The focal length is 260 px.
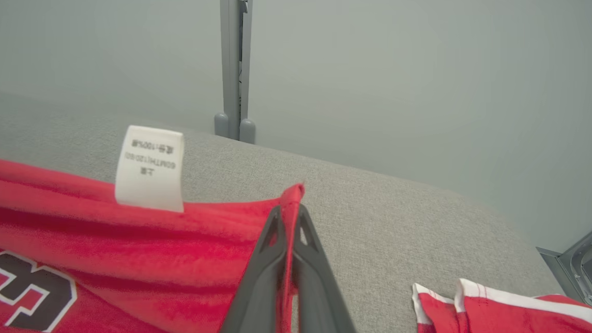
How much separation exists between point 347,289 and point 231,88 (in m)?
0.56

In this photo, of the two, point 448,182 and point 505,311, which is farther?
point 448,182

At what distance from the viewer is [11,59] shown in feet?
2.23

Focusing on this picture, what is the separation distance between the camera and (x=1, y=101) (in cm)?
34.0

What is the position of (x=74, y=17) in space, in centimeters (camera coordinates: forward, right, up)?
(58.8, -52.4, 35.5)

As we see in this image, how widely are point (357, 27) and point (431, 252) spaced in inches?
17.40

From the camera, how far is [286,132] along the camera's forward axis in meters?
0.67

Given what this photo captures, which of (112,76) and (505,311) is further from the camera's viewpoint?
(112,76)

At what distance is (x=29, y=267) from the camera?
0.15 m

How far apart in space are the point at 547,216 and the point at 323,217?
756mm

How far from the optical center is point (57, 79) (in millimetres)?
695

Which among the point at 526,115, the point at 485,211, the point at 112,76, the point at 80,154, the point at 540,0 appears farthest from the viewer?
the point at 112,76

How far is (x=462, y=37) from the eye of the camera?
19.50 inches

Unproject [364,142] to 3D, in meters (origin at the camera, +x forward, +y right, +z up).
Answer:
(0.648, 0.167, 0.058)

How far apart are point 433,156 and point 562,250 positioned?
51.0 cm

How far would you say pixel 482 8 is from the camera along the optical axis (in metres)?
0.47

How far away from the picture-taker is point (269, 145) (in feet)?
2.30
